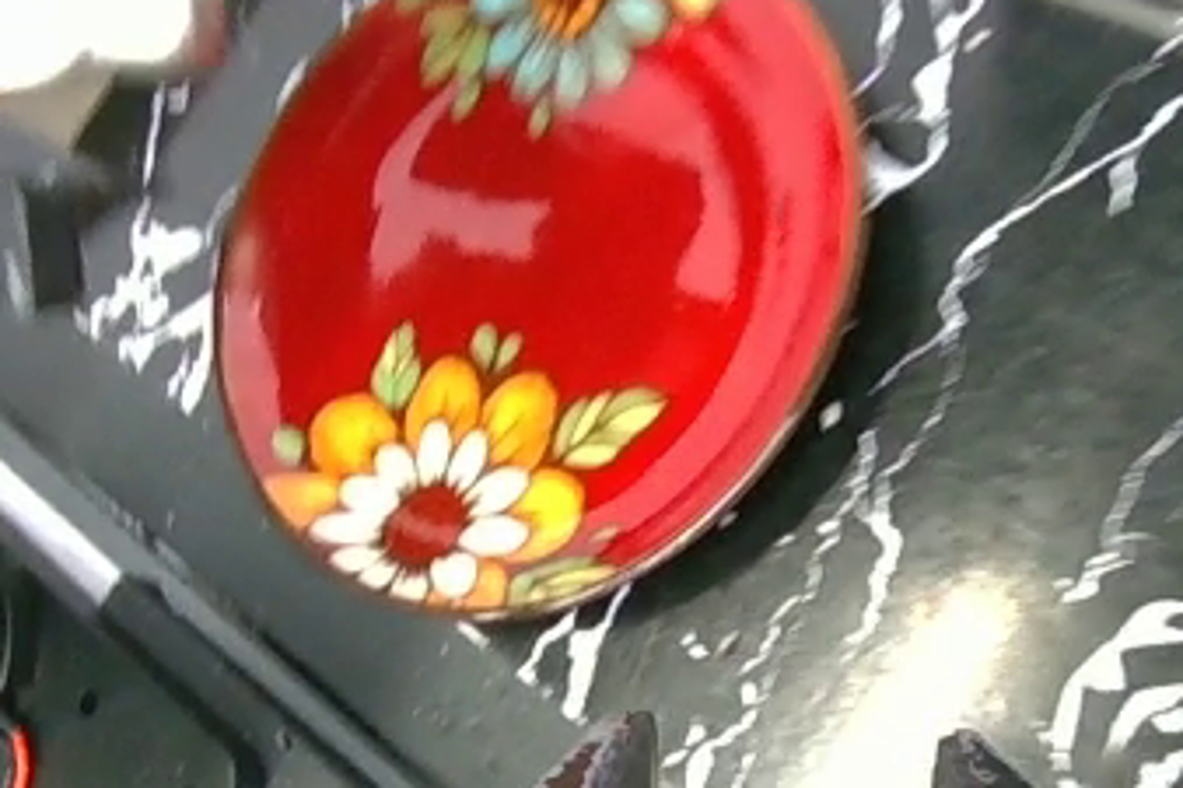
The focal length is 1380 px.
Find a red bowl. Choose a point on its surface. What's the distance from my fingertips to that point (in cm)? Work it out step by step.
Where the fingertips would meet: pixel (781, 765), depth ~ 14.9 cm
Red bowl: pixel (547, 236), depth ~ 30.4 cm
Forward = object depth - fingertip depth = 30.4 - 14.9 = 15.5 cm
Right of the fingertips ~ -5.4 cm
Down from the fingertips ~ -9.7 cm
Distance = sqrt(forward**2 + right**2 + down**2) = sqrt(15.5**2 + (-5.4)**2 + (-9.7)**2) = 19.1 cm
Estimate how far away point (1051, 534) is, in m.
0.259
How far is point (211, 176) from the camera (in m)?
0.354
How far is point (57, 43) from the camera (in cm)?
18.4
